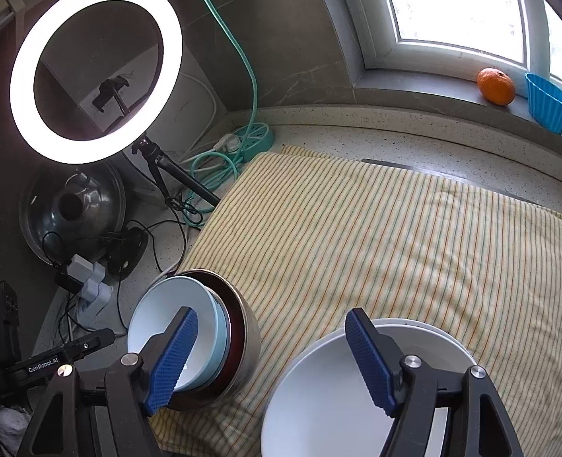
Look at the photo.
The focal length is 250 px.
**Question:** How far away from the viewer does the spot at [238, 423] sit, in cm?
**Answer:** 19.5 centimeters from the camera.

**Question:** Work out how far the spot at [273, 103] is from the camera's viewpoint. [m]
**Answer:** Its depth is about 0.524 meters.

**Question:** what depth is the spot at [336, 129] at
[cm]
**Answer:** Around 47.2 centimeters.

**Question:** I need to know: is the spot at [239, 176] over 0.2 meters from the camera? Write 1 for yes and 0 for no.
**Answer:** 1

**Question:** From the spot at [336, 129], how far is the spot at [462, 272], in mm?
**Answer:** Roughly 375 millimeters in a straight line.

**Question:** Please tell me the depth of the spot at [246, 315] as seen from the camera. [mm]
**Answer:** I'd estimate 197 millimeters.

